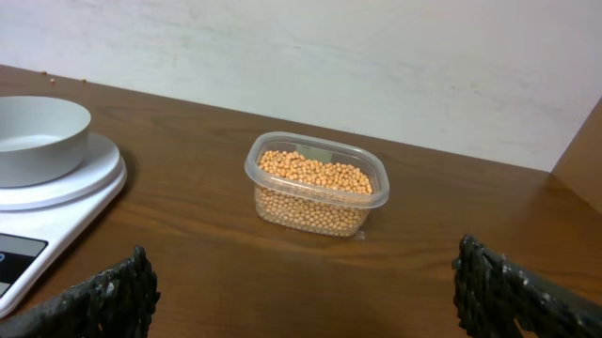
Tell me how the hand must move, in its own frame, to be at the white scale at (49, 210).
left by 23.0 cm, down by 8.1 cm and forward by 16.3 cm
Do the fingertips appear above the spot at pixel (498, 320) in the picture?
yes
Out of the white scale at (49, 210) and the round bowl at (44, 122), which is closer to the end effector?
the white scale
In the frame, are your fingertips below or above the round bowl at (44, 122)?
below
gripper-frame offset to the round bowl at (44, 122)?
left by 28.3 cm, down by 2.2 cm and forward by 25.1 cm
